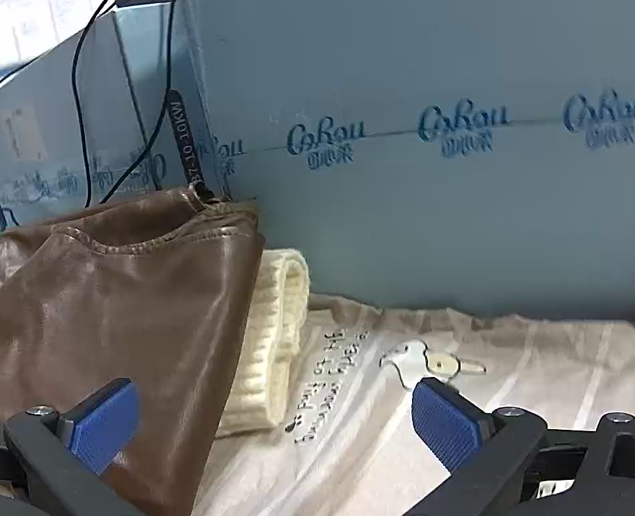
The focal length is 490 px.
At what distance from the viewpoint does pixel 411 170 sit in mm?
297

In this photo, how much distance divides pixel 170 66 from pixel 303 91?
144 mm

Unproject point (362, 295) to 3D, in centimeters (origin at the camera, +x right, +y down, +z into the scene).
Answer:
(3.1, 2.6, 34.9)

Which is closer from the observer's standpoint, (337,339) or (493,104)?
(493,104)

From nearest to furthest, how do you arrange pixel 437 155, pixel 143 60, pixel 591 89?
pixel 591 89 → pixel 437 155 → pixel 143 60

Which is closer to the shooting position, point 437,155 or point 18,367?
point 18,367

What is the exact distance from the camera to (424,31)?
0.259 metres

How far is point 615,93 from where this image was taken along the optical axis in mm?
231

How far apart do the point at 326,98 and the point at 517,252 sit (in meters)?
0.151

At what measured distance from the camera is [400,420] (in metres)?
0.246

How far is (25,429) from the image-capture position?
0.075 meters

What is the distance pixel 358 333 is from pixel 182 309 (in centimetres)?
11.9

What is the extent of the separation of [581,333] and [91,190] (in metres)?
0.448

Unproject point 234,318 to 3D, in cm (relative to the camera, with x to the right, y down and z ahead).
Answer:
(-4.4, 3.2, 26.0)

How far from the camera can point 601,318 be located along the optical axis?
0.938 feet

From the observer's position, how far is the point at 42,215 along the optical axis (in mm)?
583

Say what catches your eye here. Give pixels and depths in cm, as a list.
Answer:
- brown leather garment (89, 316): 26.9 cm
- printed cloth (573, 367): 25.3 cm
- folded cream knit (272, 342): 27.1 cm

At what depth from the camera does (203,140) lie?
429mm
